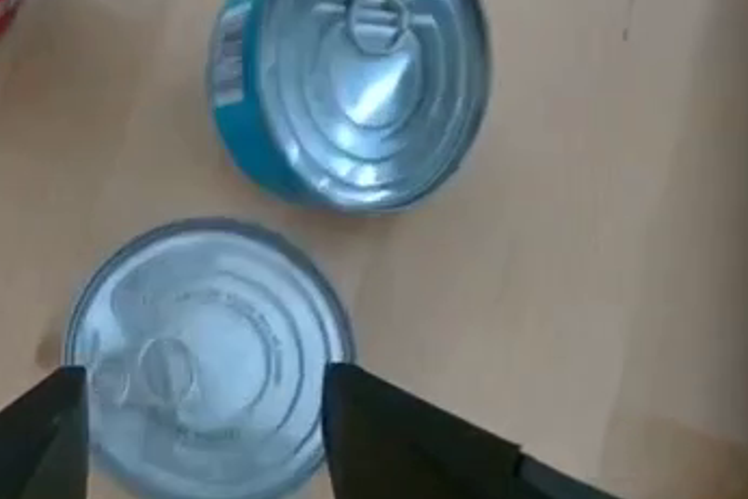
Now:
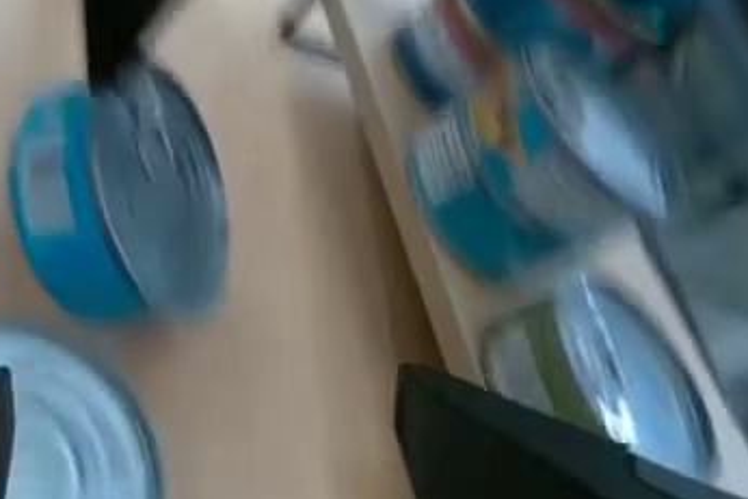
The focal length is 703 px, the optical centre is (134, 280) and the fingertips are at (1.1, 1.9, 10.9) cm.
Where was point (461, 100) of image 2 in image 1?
out of view
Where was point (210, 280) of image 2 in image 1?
[439, 170]
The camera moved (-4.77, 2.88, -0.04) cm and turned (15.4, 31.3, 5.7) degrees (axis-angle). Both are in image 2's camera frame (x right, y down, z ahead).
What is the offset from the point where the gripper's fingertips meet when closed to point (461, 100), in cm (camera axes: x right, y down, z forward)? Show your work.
Match in image 1: out of view, so can't triangulate
Depth ≈ 29.1 cm
Right of the camera = (x − centre x) × depth / focal length = (461 − 134) × 29.1 / 703 = 13.5 cm
Down from the camera = (y − centre y) × depth / focal length = (100 − 280) × 29.1 / 703 = -7.5 cm
From the fingertips = (right, down, depth) − fingertips = (13.5, -7.5, 29.1) − (1.1, 1.9, 10.9) = (12.4, -9.4, 18.2) cm
Between the fingers? no
